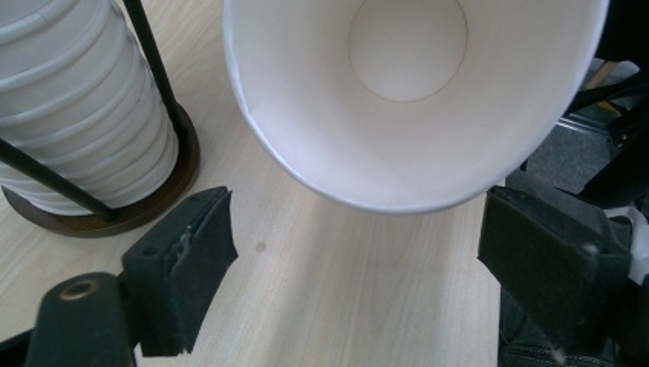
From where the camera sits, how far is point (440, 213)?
0.750 ft

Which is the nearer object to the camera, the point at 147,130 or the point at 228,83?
the point at 147,130

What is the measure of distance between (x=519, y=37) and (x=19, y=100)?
0.524ft

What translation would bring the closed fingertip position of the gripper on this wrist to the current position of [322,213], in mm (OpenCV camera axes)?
(-11, 12, 103)

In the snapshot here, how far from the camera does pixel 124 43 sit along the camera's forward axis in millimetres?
138

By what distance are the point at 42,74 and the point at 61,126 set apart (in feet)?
0.08

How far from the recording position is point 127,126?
0.501ft

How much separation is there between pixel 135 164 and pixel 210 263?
0.382ft

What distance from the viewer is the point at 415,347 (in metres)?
0.18

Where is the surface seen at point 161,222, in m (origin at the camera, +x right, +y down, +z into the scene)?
(-0.037, 0.009, 0.075)

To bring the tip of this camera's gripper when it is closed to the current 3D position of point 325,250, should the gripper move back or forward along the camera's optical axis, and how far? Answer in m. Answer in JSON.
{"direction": "forward", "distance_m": 0.092}

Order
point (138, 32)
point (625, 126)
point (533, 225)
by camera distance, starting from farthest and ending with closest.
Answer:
point (625, 126) → point (138, 32) → point (533, 225)

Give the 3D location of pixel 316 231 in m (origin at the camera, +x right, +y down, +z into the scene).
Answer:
(-0.006, 0.030, 0.210)

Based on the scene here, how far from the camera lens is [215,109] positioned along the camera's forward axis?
9.61 inches

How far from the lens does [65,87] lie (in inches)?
4.60

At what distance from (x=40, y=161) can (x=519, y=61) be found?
17.7 cm

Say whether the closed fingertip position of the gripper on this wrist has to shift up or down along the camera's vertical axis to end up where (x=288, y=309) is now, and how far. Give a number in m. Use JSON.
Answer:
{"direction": "down", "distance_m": 0.063}

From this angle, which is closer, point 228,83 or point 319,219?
point 319,219

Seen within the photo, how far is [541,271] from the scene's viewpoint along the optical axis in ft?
0.23

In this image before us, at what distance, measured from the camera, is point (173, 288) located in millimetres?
64

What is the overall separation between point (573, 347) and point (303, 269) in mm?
148

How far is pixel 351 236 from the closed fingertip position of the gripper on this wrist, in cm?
10.2

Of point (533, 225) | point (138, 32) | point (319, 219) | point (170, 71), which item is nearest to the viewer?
point (533, 225)

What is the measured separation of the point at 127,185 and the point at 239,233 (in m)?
0.07

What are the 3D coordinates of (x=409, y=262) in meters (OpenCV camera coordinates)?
(0.053, 0.049, 0.209)

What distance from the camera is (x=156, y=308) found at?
64 millimetres
